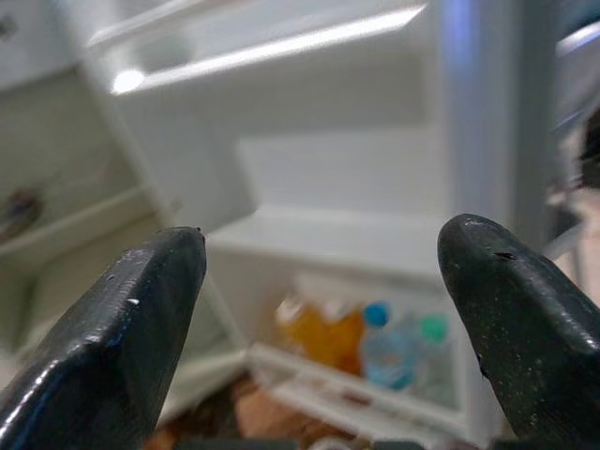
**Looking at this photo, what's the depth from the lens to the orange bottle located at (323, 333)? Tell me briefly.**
It's about 0.560 metres away.

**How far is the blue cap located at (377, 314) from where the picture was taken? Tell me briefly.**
About 0.480 metres from the camera.

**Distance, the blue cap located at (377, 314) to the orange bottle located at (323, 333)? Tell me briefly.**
Somewhere around 0.112 metres.

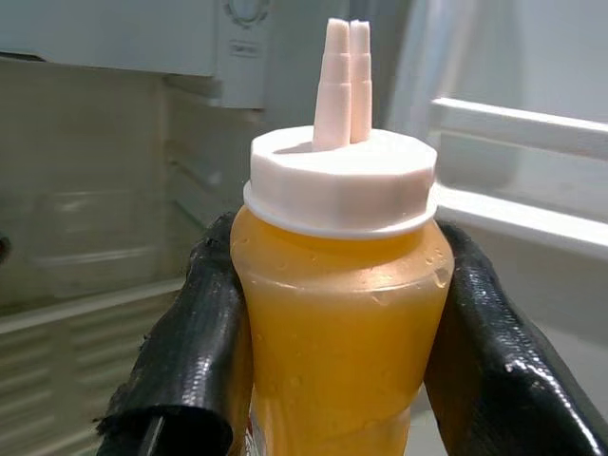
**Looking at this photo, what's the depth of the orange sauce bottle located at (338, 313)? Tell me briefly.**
It's about 0.058 metres away.

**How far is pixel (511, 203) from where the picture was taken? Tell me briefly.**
About 0.188 metres from the camera.

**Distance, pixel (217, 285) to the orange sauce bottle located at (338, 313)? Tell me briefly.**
Somewhere around 0.020 metres.

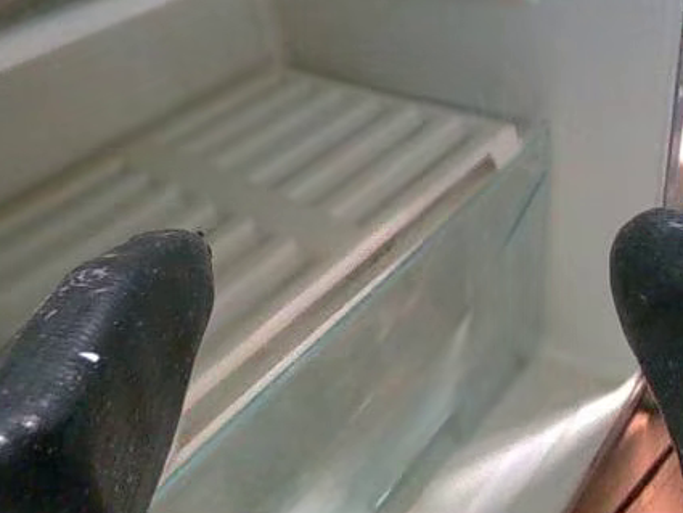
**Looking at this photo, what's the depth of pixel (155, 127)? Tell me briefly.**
It's about 0.503 metres away.

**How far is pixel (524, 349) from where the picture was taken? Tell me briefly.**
About 0.550 metres from the camera.

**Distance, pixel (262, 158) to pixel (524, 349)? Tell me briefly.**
Somewhere around 0.278 metres.

